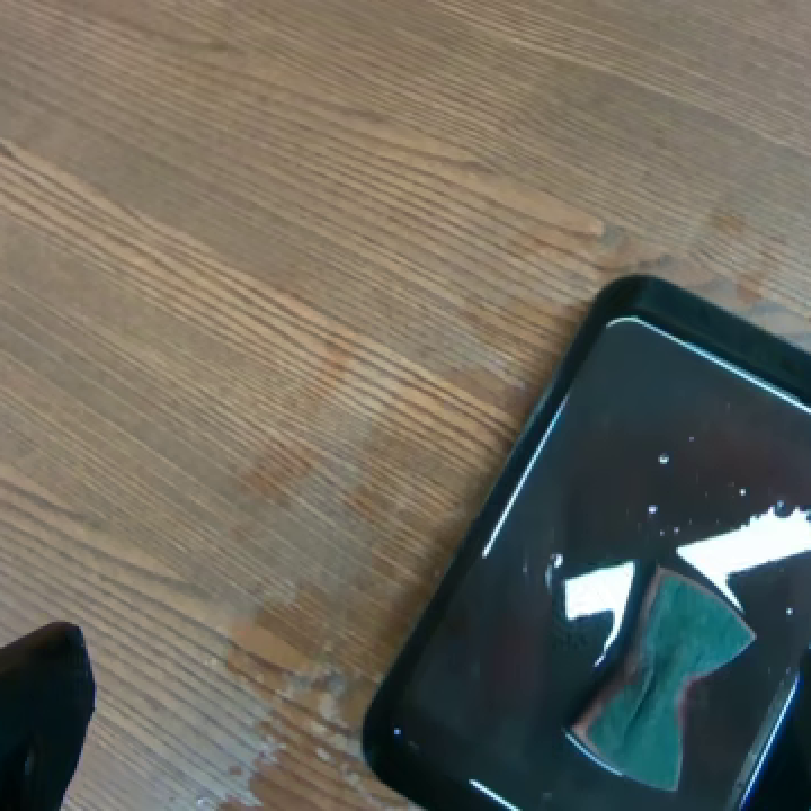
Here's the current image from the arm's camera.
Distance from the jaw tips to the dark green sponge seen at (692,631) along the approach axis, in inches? 8.1 in
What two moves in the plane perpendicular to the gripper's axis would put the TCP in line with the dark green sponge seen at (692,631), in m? Right 0.123 m, down 0.188 m
